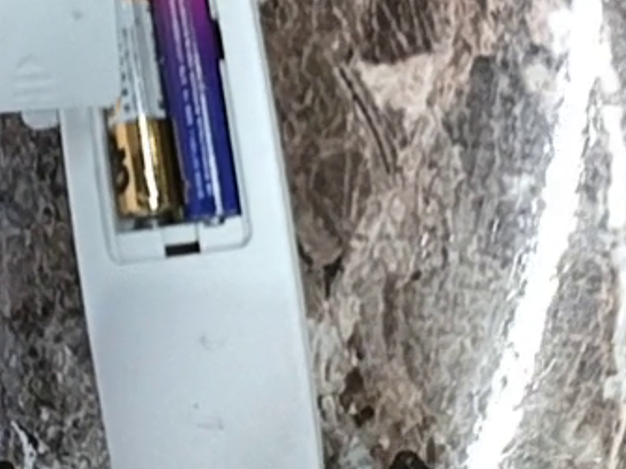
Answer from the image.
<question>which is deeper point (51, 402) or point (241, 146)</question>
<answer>Point (51, 402).</answer>
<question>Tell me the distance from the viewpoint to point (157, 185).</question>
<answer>3.9 inches.</answer>
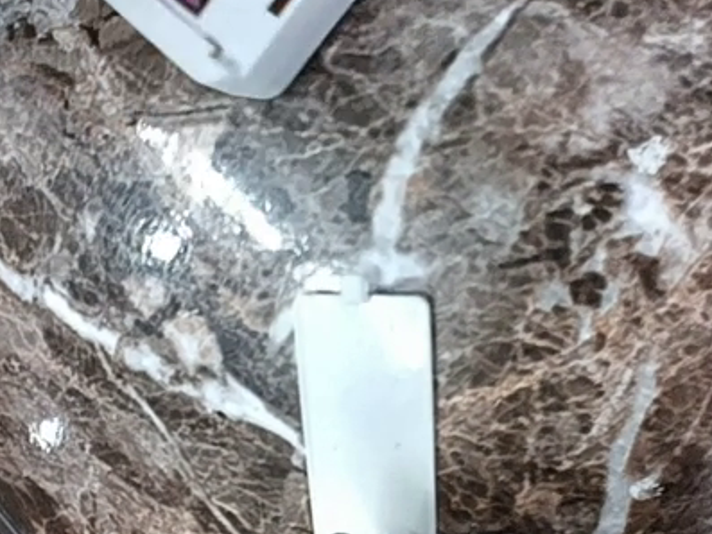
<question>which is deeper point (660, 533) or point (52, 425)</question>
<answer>Point (52, 425).</answer>
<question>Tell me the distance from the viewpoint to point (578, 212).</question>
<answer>3.5 inches.</answer>
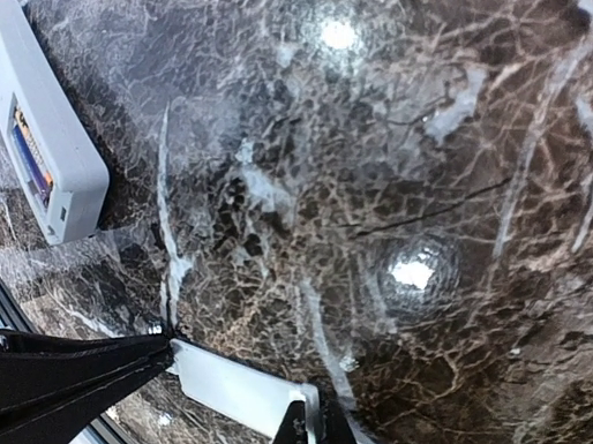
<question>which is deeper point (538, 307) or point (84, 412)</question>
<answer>Point (84, 412).</answer>
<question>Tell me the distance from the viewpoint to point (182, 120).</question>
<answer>4.0 inches.</answer>
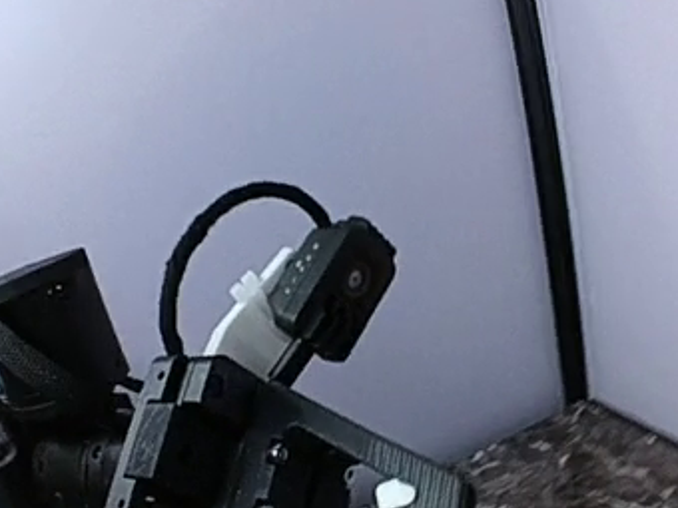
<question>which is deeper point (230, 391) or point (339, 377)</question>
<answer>Point (339, 377).</answer>
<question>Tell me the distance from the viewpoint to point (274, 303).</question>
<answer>10.3 inches.</answer>
